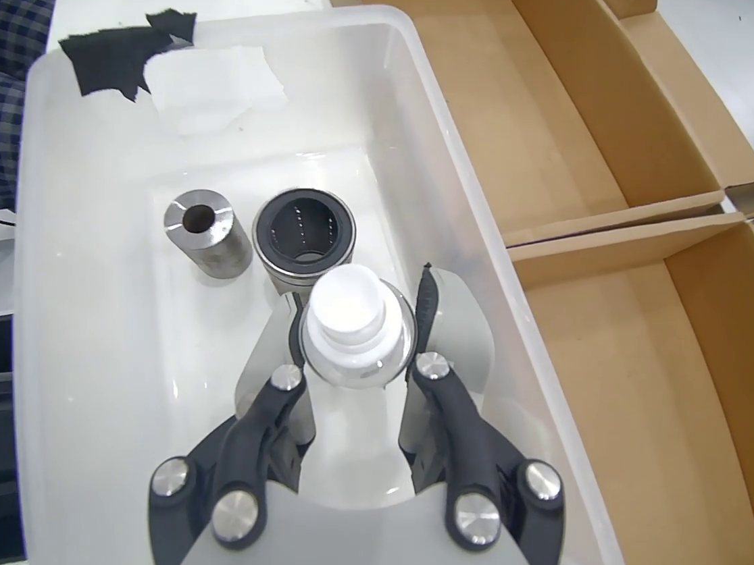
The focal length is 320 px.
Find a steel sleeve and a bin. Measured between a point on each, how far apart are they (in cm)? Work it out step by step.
Steel sleeve: pixel (211, 235), depth ~ 17.5 cm
Bin: pixel (463, 173), depth ~ 14.8 cm
Offset across the image ~ 13.2 cm
Depth offset = 17.5 - 14.8 = 2.7 cm
Total distance = sqrt(offset across the image**2 + depth offset**2) = sqrt(13.2**2 + 2.7**2) = 13.5 cm
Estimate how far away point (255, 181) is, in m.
0.24
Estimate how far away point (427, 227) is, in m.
0.19
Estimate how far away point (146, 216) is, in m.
0.22
